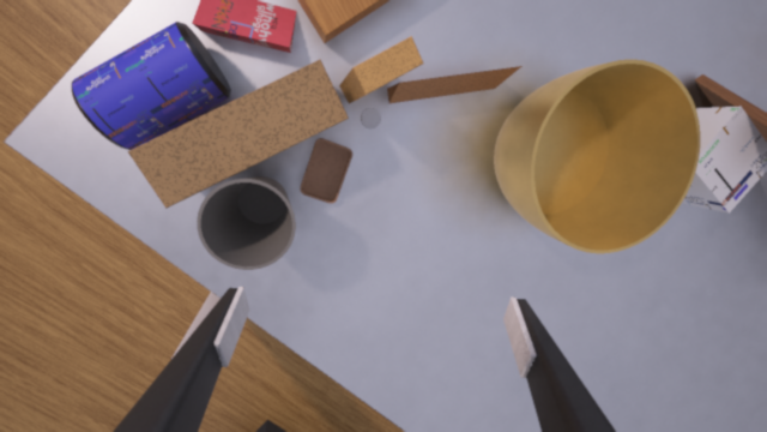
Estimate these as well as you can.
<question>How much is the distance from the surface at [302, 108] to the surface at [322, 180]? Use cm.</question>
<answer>12.1</answer>
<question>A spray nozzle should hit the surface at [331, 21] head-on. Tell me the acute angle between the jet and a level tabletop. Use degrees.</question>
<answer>89</answer>
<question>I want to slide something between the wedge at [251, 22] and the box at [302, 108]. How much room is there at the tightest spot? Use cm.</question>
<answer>3.0</answer>
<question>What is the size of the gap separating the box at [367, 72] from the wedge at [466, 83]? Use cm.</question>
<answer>0.5</answer>
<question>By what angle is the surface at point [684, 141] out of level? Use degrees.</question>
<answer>89</answer>
